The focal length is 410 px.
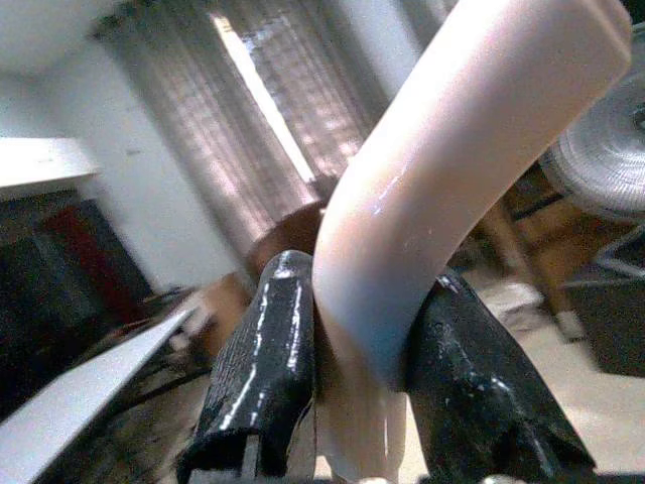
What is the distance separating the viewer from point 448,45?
6.0cm

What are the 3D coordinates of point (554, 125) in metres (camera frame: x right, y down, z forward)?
(0.035, -0.017, 0.061)

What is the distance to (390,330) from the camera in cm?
6.8

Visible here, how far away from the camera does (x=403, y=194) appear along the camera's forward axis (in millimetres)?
61

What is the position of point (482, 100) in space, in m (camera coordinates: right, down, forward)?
(0.023, -0.019, 0.057)

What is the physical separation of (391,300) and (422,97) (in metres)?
0.032

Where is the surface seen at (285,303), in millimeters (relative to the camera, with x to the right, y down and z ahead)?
(-6, 10, 65)

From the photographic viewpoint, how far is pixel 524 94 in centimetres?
5.7

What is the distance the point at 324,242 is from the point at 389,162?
1.8 cm

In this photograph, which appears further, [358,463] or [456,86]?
[358,463]

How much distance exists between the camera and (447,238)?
6.5cm

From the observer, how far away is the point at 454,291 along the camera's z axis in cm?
7.0

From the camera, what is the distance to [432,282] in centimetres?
7.0

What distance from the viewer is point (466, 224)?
6.6 centimetres

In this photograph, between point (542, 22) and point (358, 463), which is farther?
point (358, 463)

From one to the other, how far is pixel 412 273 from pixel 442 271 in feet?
0.043

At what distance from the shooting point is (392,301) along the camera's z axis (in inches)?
2.60

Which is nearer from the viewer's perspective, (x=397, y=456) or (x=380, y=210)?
(x=380, y=210)

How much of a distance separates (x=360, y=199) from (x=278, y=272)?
20 mm

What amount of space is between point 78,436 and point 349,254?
1004mm
